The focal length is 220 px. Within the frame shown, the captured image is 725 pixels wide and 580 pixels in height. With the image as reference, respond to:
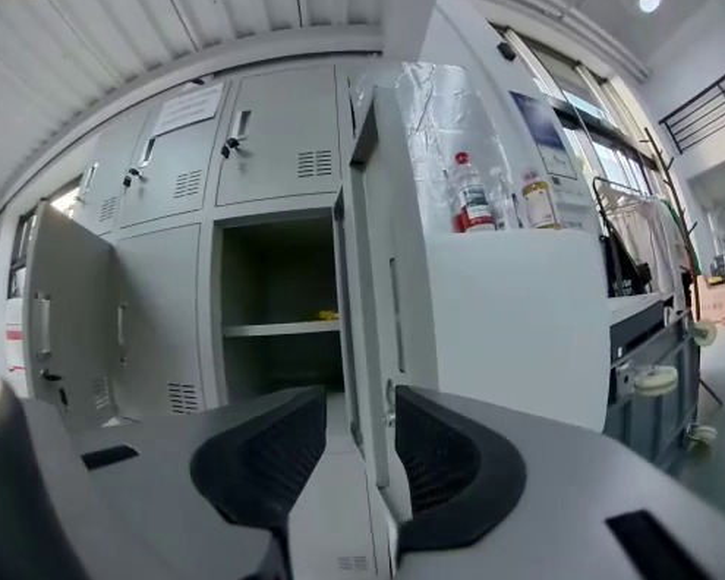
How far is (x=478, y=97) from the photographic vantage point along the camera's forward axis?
1.665 ft

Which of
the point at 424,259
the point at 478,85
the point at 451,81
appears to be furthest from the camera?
the point at 478,85

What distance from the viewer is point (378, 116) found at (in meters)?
0.16

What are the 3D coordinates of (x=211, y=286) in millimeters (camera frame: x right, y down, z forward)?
(-283, -4, 370)

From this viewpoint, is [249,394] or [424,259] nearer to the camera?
[424,259]

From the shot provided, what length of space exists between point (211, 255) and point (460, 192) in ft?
1.75

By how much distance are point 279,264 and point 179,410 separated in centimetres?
48.9

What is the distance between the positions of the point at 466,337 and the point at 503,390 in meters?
0.12

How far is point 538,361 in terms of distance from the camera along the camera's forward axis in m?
0.32

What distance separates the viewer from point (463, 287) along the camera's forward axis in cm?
33.2

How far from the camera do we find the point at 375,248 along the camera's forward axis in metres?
0.24

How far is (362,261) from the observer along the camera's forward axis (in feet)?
0.82

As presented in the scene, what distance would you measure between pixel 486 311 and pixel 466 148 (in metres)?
0.42

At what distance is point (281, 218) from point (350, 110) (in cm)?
30.3

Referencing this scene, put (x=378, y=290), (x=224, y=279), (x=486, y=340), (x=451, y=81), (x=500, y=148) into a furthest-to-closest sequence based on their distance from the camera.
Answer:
(x=451, y=81) > (x=500, y=148) > (x=224, y=279) > (x=486, y=340) > (x=378, y=290)

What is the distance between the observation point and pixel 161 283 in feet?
1.18

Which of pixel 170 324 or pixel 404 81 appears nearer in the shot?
pixel 170 324

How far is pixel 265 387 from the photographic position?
617 millimetres

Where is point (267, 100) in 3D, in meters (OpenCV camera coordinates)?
(-0.235, -0.457, 0.406)

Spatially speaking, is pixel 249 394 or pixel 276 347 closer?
pixel 249 394

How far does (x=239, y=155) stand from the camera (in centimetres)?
39.1

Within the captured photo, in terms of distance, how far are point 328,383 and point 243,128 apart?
74.4 centimetres

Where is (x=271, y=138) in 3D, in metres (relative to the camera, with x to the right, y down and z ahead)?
(-0.198, -0.325, 0.397)
